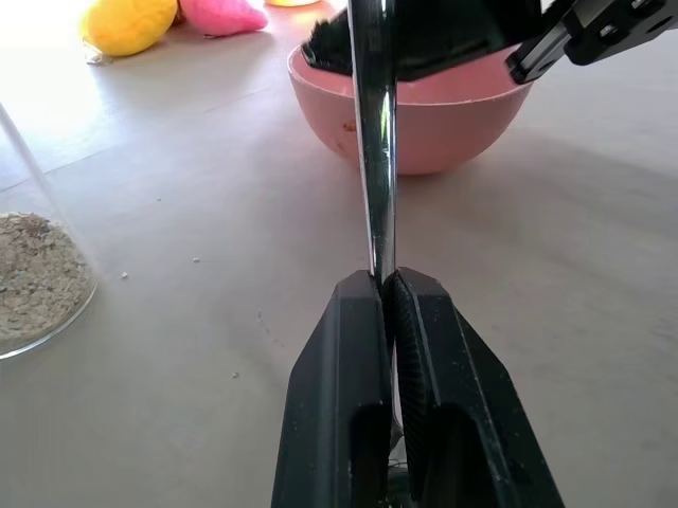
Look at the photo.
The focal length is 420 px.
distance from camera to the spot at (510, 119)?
Estimated at 19.8 cm.
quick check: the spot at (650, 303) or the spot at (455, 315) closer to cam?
The spot at (455, 315) is closer.
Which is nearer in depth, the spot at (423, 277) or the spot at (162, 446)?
The spot at (423, 277) sits closer.
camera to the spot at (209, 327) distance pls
Somewhere near 16.0 cm.
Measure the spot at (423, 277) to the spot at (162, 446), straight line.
Estimated: 9.7 cm.
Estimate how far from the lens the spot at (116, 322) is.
Roughly 16.5 cm from the viewpoint.
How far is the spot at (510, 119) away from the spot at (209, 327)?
16.5 cm
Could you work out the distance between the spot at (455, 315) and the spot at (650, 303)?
approx 13.5 cm
